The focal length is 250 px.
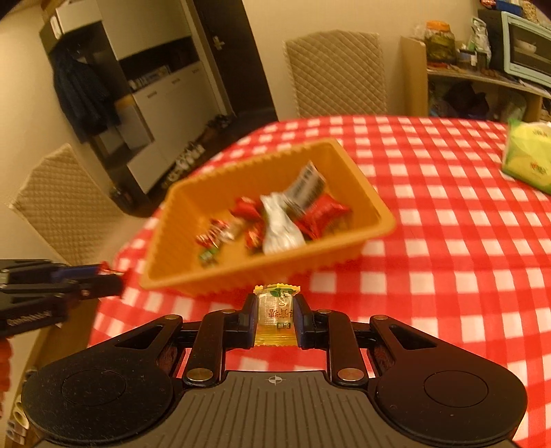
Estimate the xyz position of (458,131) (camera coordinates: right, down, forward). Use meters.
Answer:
(0.411, -0.239, 0.430)

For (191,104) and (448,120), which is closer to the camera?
(448,120)

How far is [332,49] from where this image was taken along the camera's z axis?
0.871 metres

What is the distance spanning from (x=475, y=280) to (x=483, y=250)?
0.050m

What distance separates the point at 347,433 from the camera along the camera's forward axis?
0.038 meters

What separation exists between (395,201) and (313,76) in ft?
3.017

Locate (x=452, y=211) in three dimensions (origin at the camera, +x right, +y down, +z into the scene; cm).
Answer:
(24.7, -3.8, 29.6)

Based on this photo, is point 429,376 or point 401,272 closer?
point 429,376

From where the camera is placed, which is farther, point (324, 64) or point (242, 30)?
point (242, 30)

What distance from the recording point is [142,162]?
1.955 metres

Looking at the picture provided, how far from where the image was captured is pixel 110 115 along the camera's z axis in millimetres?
1722

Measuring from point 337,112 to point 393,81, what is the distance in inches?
15.11

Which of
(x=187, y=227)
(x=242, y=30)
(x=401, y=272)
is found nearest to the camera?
(x=401, y=272)

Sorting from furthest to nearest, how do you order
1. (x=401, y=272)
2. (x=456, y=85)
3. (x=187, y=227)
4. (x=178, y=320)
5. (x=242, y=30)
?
(x=242, y=30) → (x=456, y=85) → (x=187, y=227) → (x=401, y=272) → (x=178, y=320)

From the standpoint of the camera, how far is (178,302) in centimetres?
31.2

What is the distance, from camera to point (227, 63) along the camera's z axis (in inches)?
101.17

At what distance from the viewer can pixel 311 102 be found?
106.4 centimetres

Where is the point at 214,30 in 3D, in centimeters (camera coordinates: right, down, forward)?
(-70.9, -246.4, 226.5)

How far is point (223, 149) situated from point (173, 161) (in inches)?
19.90

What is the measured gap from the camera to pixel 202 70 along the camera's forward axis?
2.492 meters

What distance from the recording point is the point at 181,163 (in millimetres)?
2267

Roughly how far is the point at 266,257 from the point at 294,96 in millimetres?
1060

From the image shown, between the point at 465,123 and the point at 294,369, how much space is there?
2.099ft
